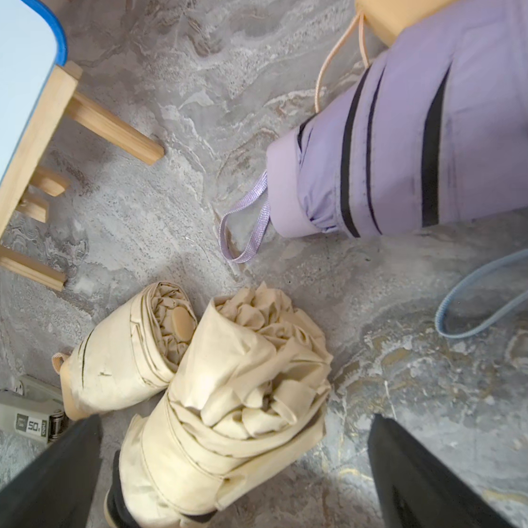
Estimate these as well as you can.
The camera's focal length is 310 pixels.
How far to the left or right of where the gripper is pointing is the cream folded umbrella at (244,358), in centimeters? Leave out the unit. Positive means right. 0.2
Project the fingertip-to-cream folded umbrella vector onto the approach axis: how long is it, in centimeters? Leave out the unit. 3.7
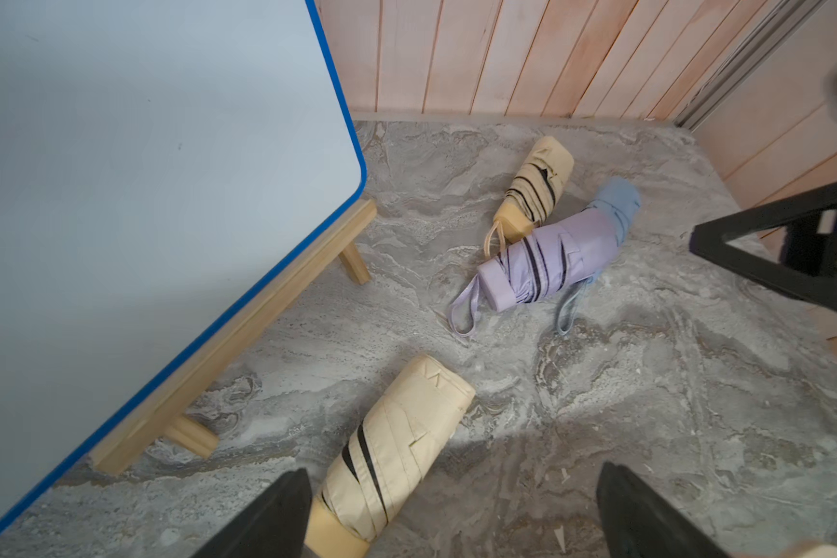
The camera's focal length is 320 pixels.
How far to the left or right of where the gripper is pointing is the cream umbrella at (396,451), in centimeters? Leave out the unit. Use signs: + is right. -4.4
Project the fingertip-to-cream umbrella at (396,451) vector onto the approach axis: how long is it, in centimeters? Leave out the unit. 10.9
